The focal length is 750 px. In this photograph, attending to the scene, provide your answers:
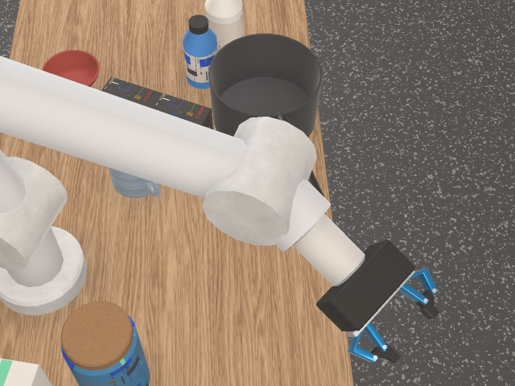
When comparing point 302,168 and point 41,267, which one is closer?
point 302,168

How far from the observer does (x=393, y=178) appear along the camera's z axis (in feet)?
7.472

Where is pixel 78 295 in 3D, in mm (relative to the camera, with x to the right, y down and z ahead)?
(-242, 139, 1008)

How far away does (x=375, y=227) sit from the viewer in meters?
2.178

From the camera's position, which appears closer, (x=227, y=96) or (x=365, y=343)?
(x=227, y=96)

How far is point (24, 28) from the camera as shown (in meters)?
1.304

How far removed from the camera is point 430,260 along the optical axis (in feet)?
6.941

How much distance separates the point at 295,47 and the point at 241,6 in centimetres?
11.9

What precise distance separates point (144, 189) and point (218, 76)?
222 millimetres

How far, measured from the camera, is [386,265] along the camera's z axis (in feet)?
2.538

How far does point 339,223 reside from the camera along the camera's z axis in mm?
2186

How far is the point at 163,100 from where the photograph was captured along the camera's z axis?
3.553 feet

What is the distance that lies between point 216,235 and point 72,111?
391 mm

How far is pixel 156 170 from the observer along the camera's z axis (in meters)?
0.747

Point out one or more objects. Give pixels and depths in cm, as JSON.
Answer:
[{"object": "jar", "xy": [104, 346], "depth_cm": 80.7}, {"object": "pot", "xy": [265, 84], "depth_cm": 122.4}]

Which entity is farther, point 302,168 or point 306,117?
point 306,117

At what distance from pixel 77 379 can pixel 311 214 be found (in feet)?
1.081

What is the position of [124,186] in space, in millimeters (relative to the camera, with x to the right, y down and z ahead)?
(-192, -10, 1077)
